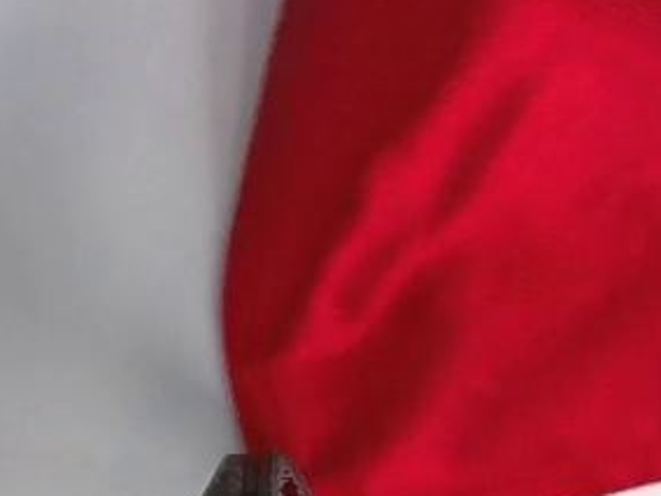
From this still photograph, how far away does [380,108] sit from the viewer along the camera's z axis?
14.7 centimetres

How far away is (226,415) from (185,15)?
0.066 m

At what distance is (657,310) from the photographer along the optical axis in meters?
0.164

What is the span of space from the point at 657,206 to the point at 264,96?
0.229 feet

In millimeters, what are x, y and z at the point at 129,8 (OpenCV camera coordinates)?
(-32, -38, 147)

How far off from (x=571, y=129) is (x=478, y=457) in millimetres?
58

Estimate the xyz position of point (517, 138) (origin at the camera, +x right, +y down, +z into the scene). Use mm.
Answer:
(30, -17, 153)

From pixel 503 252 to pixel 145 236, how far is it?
6.0cm

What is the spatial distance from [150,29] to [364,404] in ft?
0.231

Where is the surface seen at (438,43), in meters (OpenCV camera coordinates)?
(0.016, -0.031, 0.147)

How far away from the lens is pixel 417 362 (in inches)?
6.06

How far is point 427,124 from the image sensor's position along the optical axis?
0.483 ft

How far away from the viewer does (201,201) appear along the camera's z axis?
152 millimetres

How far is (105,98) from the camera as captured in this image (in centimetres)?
14.7

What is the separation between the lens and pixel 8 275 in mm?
145

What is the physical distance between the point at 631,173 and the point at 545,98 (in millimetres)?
21

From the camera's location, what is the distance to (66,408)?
0.149 metres

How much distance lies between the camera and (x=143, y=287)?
5.92 inches
